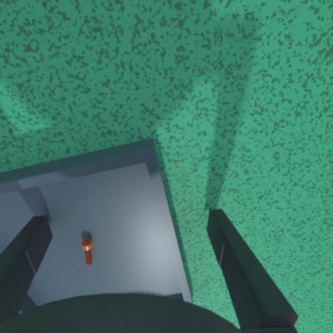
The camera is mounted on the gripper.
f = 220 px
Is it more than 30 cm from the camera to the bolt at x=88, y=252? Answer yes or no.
No.
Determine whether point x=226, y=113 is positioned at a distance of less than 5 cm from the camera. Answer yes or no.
No.
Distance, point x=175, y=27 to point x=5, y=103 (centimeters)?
8.0
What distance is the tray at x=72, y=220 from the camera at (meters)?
0.128
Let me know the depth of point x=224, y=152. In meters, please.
0.119
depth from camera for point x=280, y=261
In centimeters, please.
16.6
